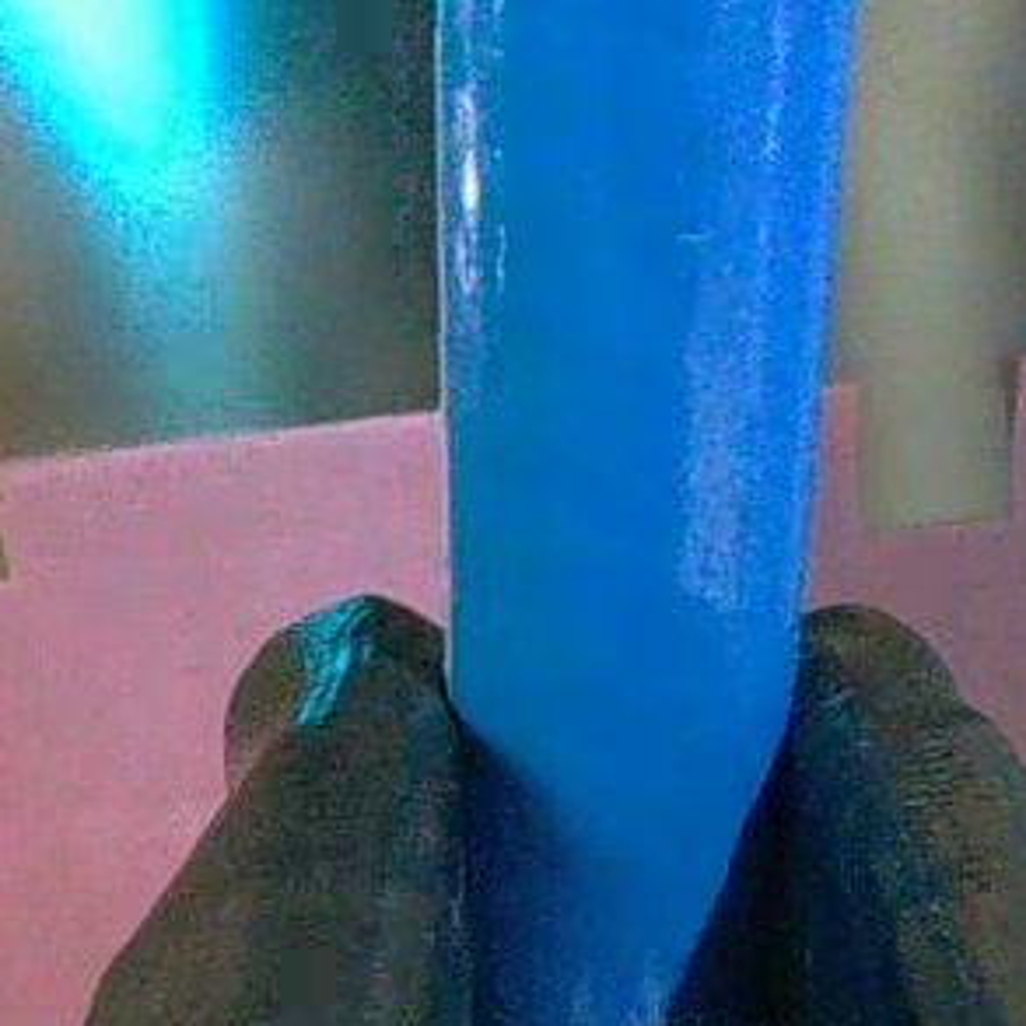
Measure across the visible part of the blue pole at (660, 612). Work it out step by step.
Real size ≈ 1.9 cm
Opposite edges: (453, 612), (796, 612)
Size in pixels = 796 - 453 = 343 px
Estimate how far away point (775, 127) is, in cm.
6.9
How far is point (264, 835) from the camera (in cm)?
6.9
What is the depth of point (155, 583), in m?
0.424
